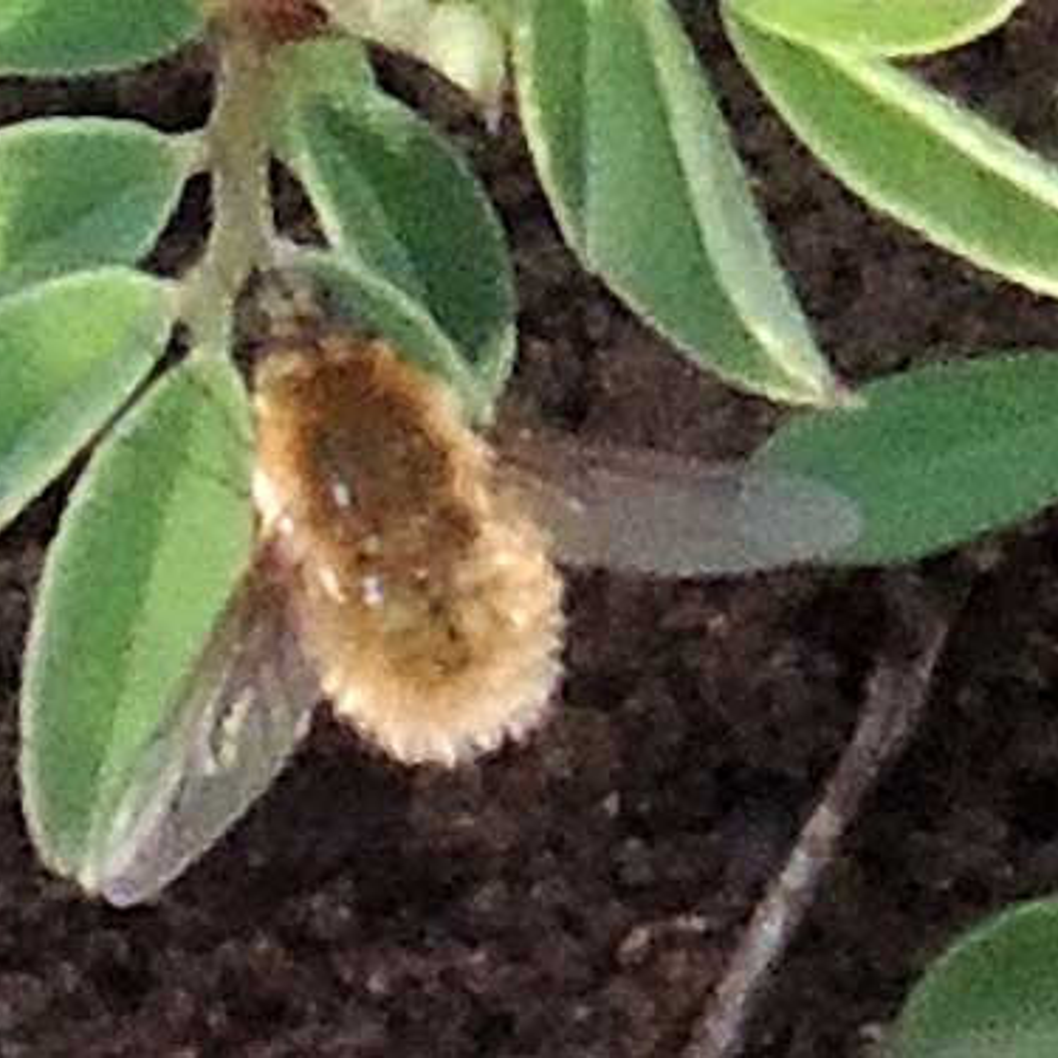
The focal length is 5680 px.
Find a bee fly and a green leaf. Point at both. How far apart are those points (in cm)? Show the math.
Bee fly: pixel (418, 585), depth ≈ 13.5 cm
Green leaf: pixel (134, 605), depth ≈ 13.0 cm
Gap in the image plane ≈ 0.7 cm
Depth gap = 13.5 − 13.0 = 0.5 cm
Straight-line distance = √(gap in the image plane² + depth gap²) = √(0.7² + 0.5²) = 0.9 cm
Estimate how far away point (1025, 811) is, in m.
0.157
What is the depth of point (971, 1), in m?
0.122
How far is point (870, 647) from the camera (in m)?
0.156
